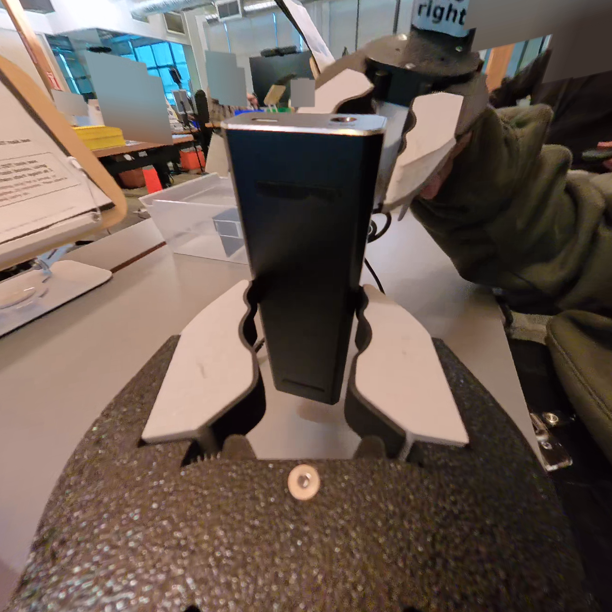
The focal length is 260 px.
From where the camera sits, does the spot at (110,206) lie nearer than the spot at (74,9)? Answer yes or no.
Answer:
yes
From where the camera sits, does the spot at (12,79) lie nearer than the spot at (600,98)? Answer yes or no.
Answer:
yes
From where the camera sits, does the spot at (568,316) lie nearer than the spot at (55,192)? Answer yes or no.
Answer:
yes
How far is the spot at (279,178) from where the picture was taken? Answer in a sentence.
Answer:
In camera coordinates, the spot at (279,178) has a depth of 84 millimeters.
